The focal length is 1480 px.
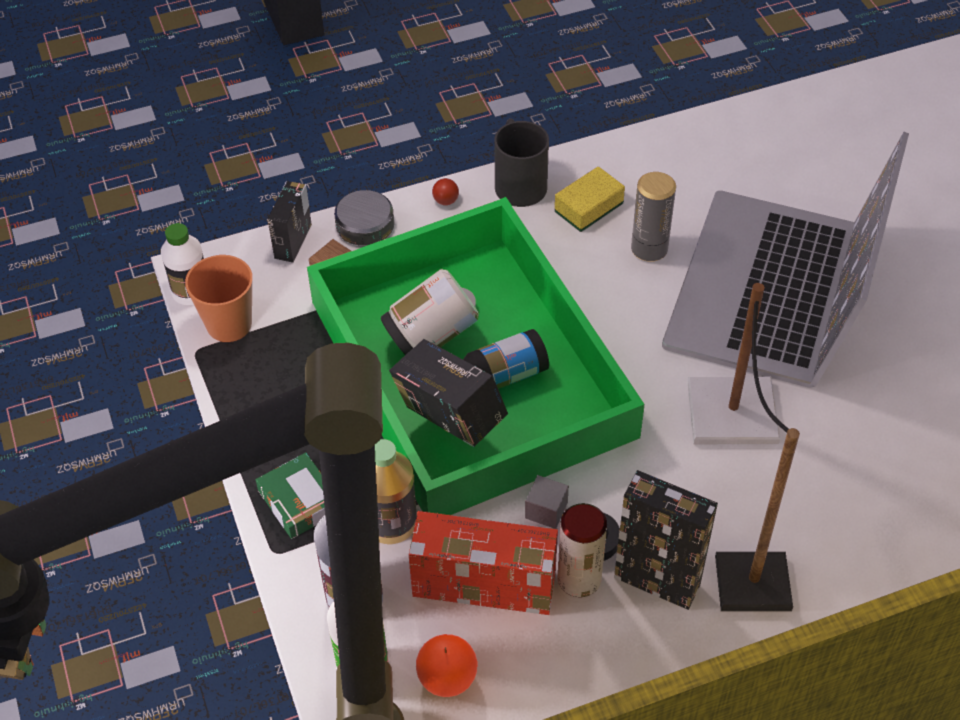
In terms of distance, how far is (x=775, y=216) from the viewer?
2.143m

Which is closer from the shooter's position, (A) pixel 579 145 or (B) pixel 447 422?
(B) pixel 447 422

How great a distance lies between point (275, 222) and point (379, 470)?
48.4 centimetres

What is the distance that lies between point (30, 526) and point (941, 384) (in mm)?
1237

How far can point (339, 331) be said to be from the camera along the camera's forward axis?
1.951 m

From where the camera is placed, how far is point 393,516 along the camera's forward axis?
1779 millimetres

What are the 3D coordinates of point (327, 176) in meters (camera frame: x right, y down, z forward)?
(-0.330, -0.397, 3.210)

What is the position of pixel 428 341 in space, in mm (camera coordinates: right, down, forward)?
(-65, -23, 1880)

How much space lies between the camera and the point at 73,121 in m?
3.325

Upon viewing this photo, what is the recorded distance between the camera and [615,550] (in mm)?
1811

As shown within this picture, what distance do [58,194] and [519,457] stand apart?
1.729 m

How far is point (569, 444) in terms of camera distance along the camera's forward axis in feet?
6.084

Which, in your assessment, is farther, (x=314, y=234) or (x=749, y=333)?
(x=314, y=234)

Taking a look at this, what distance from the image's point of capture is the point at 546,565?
169.4cm

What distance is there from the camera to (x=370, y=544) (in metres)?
1.309

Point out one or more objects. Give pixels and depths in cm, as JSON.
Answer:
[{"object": "can", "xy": [581, 549], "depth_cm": 168.8}, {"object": "cup", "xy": [222, 287], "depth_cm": 203.5}]

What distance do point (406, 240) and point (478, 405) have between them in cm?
33.7
